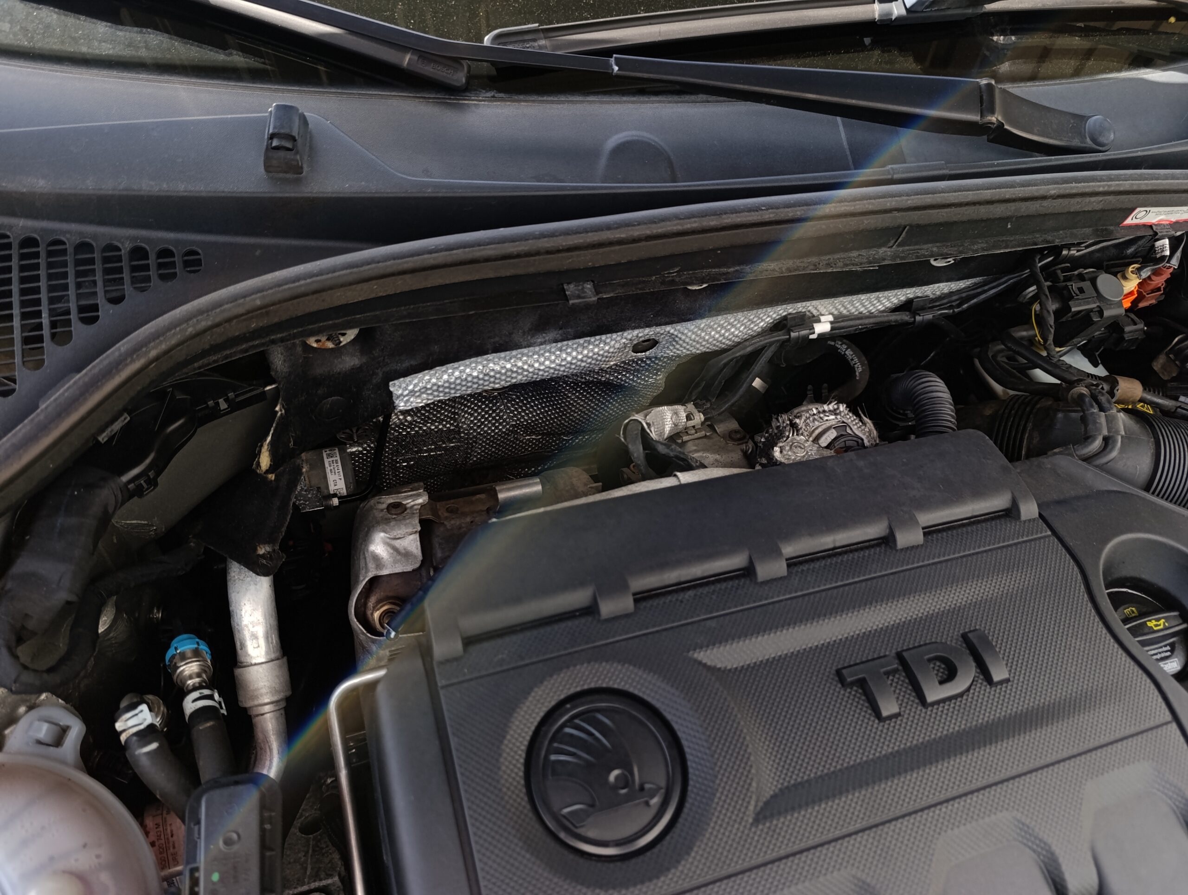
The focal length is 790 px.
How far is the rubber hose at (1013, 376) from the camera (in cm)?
66.0
